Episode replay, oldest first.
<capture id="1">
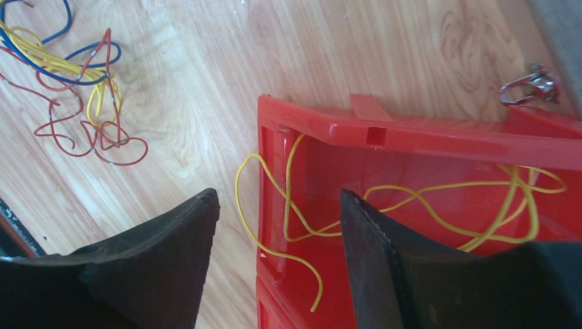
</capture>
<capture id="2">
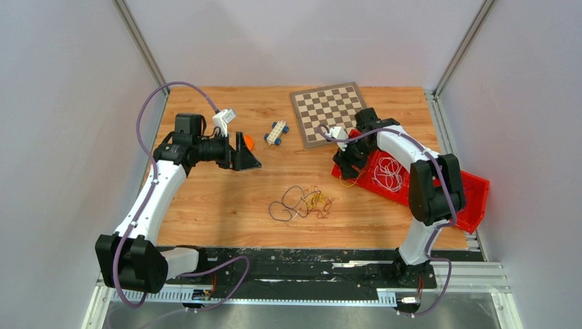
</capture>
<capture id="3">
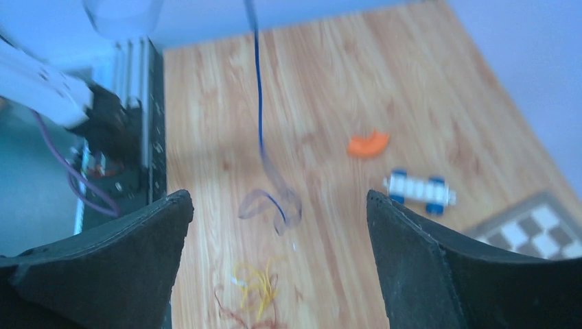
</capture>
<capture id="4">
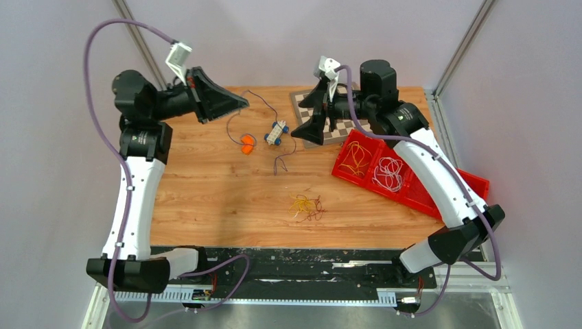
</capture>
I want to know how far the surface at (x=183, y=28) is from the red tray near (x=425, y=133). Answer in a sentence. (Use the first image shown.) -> The surface at (x=183, y=28) and the red tray near (x=425, y=133) sit about 0.152 m from each other.
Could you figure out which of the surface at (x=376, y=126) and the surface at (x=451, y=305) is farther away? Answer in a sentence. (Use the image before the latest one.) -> In terms of distance to the camera, between the surface at (x=376, y=126) and the surface at (x=451, y=305) the larger belongs to the surface at (x=376, y=126).
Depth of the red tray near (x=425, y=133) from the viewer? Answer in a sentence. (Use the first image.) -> The camera is separated from the red tray near (x=425, y=133) by 0.103 m.
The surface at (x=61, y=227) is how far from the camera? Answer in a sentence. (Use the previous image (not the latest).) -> The camera's distance to the surface at (x=61, y=227) comes out to 0.525 m.
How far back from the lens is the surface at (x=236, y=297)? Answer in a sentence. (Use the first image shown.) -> Looking through the camera, the surface at (x=236, y=297) is about 0.253 m away.
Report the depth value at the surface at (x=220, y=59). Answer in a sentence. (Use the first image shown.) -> Seen from the camera, the surface at (x=220, y=59) lies at a depth of 0.181 m.
